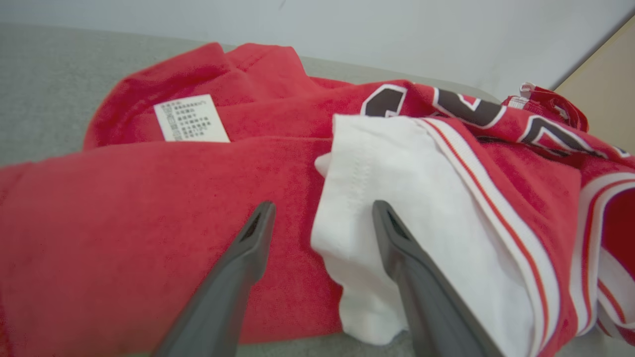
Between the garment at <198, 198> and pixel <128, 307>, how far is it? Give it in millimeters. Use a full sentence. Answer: A straight line from pixel <128, 307> to the garment at <198, 198> would be 42 millimeters long.
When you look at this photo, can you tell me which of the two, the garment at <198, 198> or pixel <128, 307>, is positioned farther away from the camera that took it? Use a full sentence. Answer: From the camera's viewpoint, the farther of the garment at <198, 198> and pixel <128, 307> is the garment at <198, 198>.
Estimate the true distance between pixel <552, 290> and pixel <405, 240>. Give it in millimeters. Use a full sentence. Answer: Going straight from pixel <552, 290> to pixel <405, 240> covers 75 millimeters.
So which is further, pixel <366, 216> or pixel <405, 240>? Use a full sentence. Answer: Between pixel <366, 216> and pixel <405, 240>, the greater distance from the camera belongs to pixel <366, 216>.
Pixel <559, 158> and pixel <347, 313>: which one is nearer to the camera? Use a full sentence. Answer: Out of pixel <559, 158> and pixel <347, 313>, closest to the camera is pixel <347, 313>.
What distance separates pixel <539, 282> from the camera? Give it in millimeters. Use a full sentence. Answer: The camera sees pixel <539, 282> at a depth of 94 millimeters.
